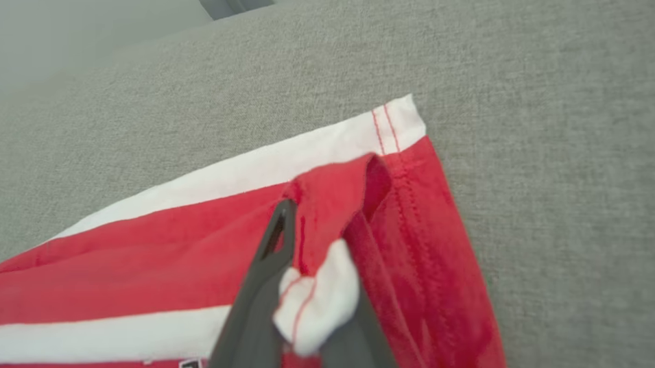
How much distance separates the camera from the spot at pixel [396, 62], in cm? 15.3 cm
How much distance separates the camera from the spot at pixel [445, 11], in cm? 16.0 cm
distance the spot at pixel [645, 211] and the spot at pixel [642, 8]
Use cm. 8.2 cm
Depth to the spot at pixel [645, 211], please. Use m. 0.102 m
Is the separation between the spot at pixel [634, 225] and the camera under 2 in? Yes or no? no
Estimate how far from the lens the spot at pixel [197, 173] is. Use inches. 6.1 in
